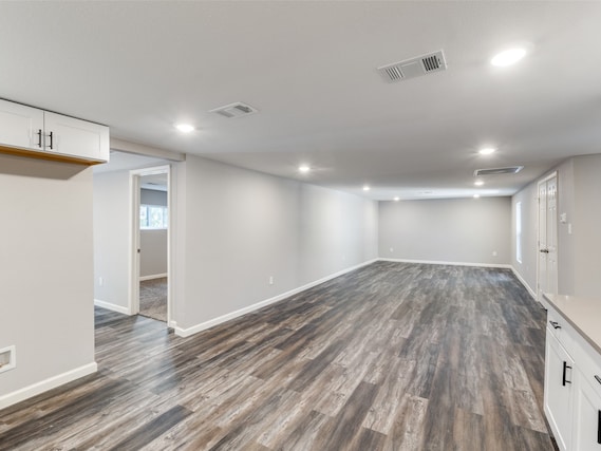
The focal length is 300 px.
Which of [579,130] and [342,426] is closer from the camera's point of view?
[342,426]

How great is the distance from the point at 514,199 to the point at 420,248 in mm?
3054

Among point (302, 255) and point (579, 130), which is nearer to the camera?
point (579, 130)

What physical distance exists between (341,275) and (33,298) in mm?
6490

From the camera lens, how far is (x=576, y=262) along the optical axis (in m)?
3.68

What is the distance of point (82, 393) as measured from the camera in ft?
8.21

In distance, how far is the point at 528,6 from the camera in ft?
3.90

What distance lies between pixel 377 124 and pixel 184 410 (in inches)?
111

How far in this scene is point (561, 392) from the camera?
184 centimetres

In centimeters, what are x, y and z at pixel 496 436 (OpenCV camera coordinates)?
(135, 145, 205)

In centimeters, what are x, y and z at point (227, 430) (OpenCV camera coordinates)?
(-52, 145, 209)

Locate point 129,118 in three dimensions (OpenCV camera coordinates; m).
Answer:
(-1.45, -0.90, 2.48)

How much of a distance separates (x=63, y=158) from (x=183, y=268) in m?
1.77

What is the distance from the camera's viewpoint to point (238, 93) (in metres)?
1.99

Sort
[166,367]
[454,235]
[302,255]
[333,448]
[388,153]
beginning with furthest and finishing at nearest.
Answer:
[454,235]
[302,255]
[388,153]
[166,367]
[333,448]

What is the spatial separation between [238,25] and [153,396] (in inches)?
109

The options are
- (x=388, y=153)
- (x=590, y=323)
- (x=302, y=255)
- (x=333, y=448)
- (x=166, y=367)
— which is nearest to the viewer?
(x=590, y=323)

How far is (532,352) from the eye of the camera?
11.0 ft

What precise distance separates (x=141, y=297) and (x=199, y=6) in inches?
221

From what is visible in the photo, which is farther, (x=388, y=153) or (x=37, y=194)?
(x=388, y=153)

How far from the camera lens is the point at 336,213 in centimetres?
786

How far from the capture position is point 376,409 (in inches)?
92.5

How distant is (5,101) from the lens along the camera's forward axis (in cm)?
206
